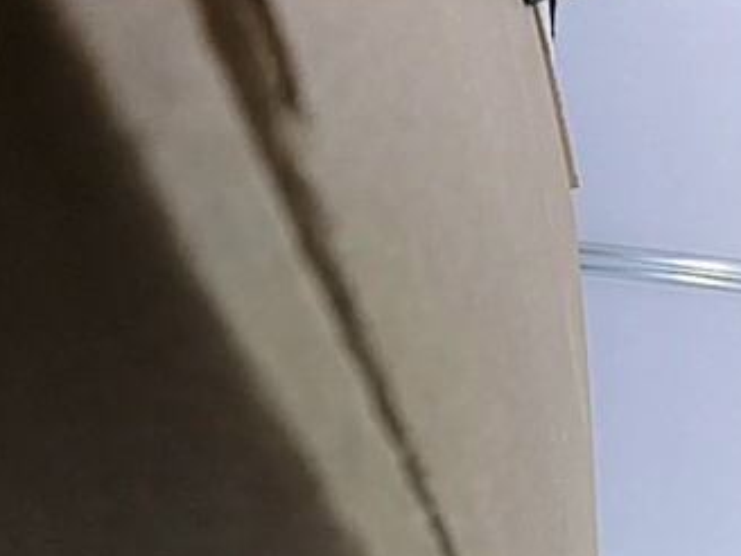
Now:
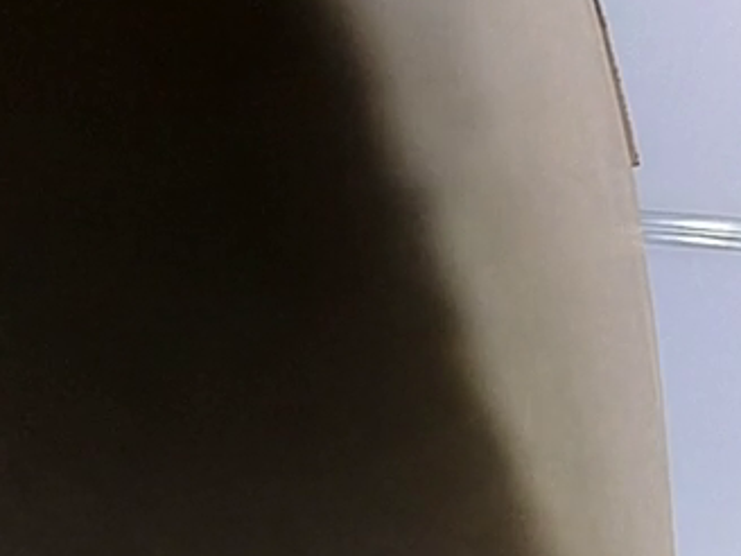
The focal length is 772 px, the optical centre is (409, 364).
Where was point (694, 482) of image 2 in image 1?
[667, 519]
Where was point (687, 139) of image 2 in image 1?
[677, 174]
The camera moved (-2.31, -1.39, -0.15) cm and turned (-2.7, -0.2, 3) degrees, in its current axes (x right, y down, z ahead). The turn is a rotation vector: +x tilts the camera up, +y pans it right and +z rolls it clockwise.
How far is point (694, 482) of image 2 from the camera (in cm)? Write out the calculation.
Same point in image 1: (667, 519)
Lens distortion: too large to triangulate
Estimated depth ≈ 81.6 cm
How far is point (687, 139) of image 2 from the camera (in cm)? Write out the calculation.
Same point in image 1: (677, 174)
Lens distortion: too large to triangulate
Estimated depth ≈ 84.7 cm
